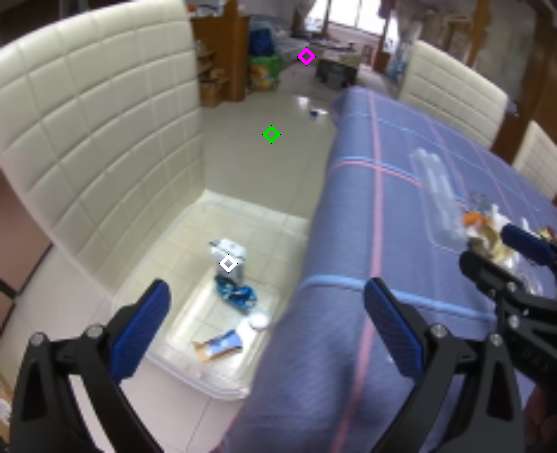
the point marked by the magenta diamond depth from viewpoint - 3.534m
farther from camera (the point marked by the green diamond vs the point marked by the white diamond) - the point marked by the green diamond
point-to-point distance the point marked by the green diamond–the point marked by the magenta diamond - 3.069m
